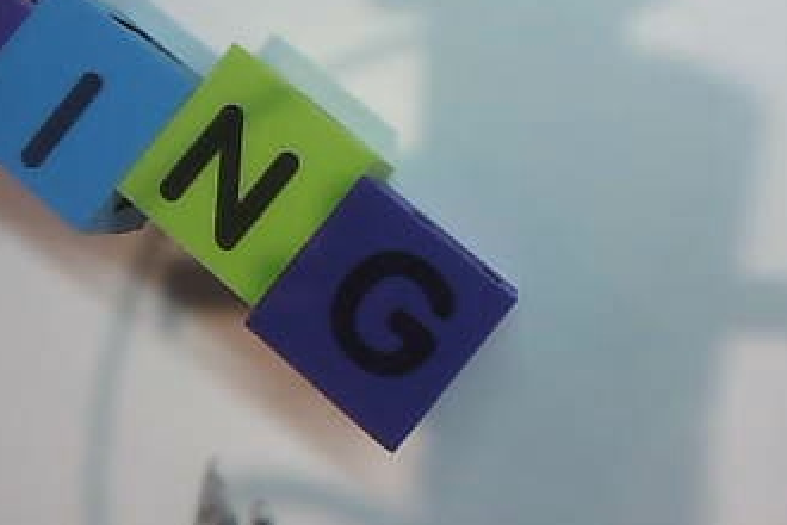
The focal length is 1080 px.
Between the blue block at (75, 99) and the purple block at (382, 306), which would min() with key set to pixel x return, the blue block at (75, 99) or the purple block at (382, 306)? -> the blue block
Would cropping away the right half of this picture keep the blue block at (75, 99) in view? -> yes
